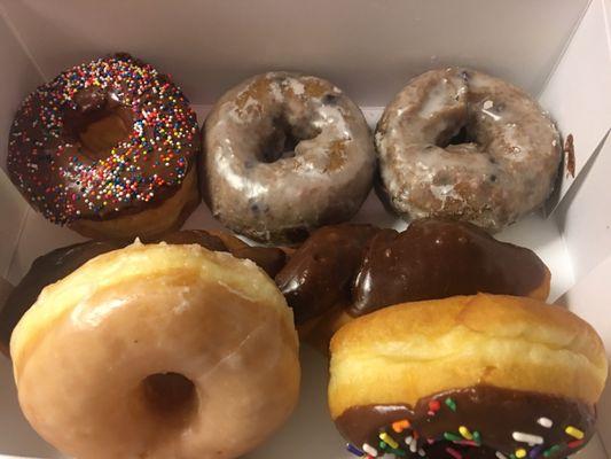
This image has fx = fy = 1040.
Of the chocolate glazed donut at (404,267) and the glazed cake donut at (108,150), which one is farther from the camera? Answer in a sentence.
From the camera's viewpoint, the farther of the glazed cake donut at (108,150) and the chocolate glazed donut at (404,267) is the glazed cake donut.
100 mm: is the glazed cake donut at (108,150) wider than that? True or false?
False.
How much does the chocolate glazed donut at (404,267) measure along its longest side? Answer in a sentence.
The overall length of the chocolate glazed donut at (404,267) works out to 110 mm.
